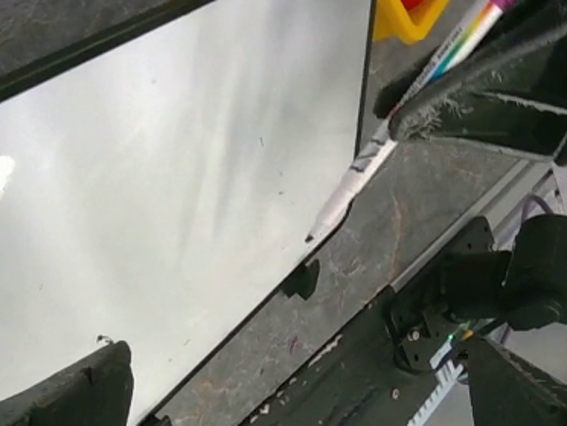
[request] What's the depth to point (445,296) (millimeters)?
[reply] The camera is 546 mm from point (445,296).
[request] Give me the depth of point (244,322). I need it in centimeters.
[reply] I'd say 37.9 cm.
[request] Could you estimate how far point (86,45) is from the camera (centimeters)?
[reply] 20.4 cm, roughly.
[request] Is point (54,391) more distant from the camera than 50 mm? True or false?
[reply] True
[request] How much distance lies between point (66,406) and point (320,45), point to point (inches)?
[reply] roughly 10.3 in
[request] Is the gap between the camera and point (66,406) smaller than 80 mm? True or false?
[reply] False
